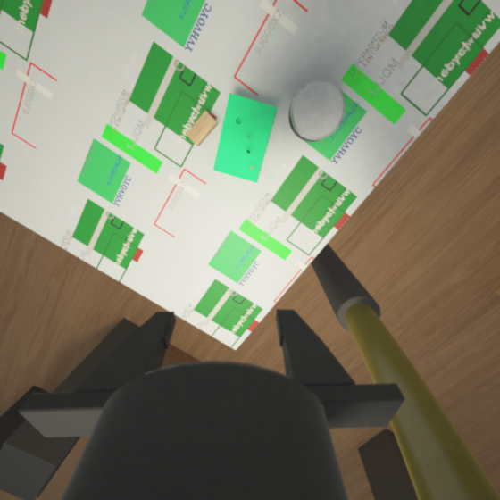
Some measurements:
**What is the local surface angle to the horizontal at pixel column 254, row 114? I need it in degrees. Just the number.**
0

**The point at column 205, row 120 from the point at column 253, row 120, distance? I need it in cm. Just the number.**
8.9

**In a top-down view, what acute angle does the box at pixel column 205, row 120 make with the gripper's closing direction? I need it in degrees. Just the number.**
44

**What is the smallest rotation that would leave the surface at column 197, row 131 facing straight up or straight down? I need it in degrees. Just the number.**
0

